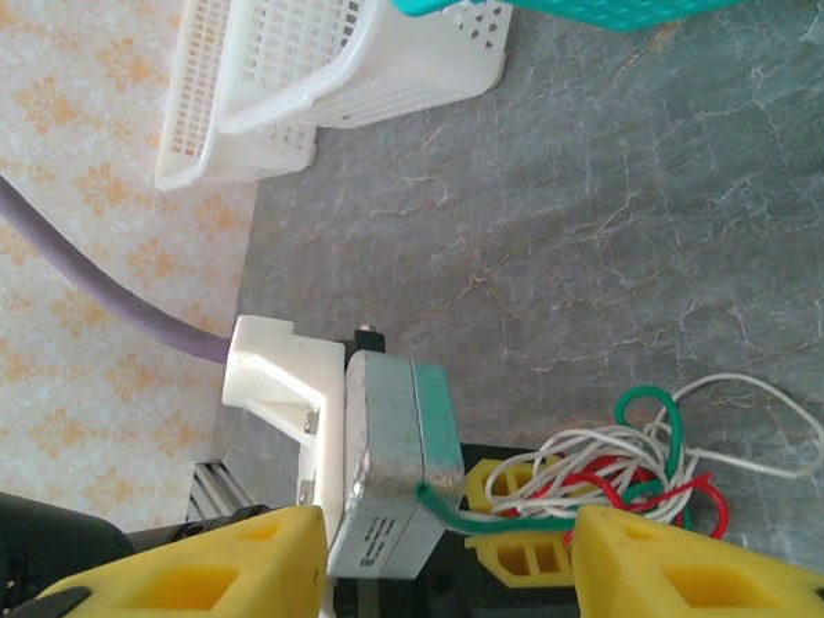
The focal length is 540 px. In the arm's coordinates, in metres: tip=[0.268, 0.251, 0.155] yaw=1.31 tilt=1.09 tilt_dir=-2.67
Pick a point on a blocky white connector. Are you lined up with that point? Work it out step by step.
Blocky white connector: at (284, 376)
Going straight down, the gripper lands at: (786, 502)
Gap right in the picture ≈ -0.049 m
Gap up in the picture ≈ 0.032 m
Picture right, in the arm's axes = (cos(yaw), sin(yaw)) = (cos(1.31), sin(1.31)) = (0.258, 0.966)
Picture up, in the arm's axes = (-sin(yaw), cos(yaw)) = (-0.966, 0.258)
Move = gap right × picture right + gap up × picture up = -0.049 × (0.258, 0.966) + 0.032 × (-0.966, 0.258) = (-0.044, -0.039) m
New position = tip + move = (0.268, 0.251) + (-0.044, -0.039) = (0.224, 0.212) m
Distance to move = √((-0.044)² + (-0.039)²) = 0.059 m
Lined up (within 0.02 m)? 0.059 ≥ 0.02, so no
